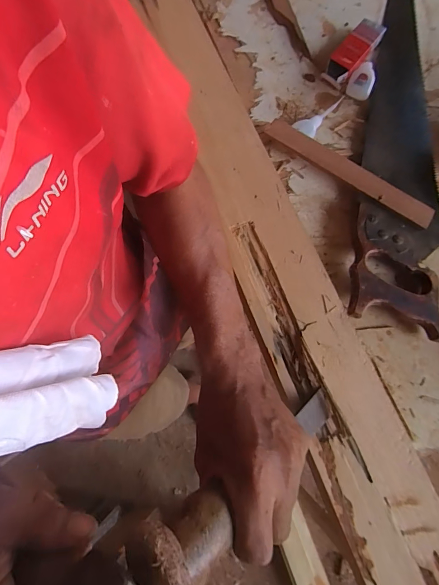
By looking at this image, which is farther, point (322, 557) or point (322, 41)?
point (322, 557)

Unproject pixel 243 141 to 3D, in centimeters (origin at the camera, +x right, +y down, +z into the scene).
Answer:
(3.2, -20.4, 41.2)

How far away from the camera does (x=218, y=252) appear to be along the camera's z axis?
1.003 ft

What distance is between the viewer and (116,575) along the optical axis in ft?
0.656

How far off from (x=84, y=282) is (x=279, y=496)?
0.201 m

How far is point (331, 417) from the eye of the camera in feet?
1.186

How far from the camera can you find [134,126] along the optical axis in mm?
210

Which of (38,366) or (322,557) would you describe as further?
(322,557)

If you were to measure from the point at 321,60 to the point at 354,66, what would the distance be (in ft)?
0.171

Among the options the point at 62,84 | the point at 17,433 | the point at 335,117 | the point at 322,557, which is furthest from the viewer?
the point at 322,557

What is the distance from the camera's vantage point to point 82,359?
0.228 meters

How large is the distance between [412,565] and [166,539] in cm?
27.7

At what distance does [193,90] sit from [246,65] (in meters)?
0.131

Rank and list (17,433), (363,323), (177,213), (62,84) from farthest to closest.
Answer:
(363,323) → (177,213) → (17,433) → (62,84)

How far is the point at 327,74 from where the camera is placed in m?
0.461

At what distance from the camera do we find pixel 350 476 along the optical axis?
1.147 ft

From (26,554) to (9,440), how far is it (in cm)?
12.1

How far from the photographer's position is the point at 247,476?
0.233m

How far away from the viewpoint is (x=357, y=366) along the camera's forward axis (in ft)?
1.212

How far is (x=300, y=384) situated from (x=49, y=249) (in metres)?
0.293

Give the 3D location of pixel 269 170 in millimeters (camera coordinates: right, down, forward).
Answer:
(65, -162, 407)

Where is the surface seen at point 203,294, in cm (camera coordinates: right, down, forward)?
(-1.5, 0.0, 29.2)

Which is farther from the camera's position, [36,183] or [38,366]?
[38,366]
